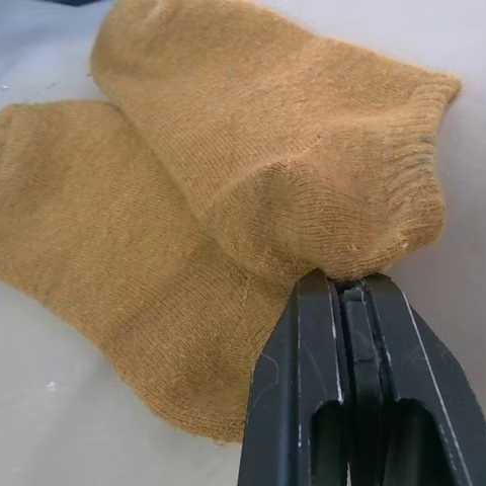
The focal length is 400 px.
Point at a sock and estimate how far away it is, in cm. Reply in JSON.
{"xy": [259, 156], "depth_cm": 11.0}
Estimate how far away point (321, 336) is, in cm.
6.5
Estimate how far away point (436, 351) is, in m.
0.063
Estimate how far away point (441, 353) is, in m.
0.063
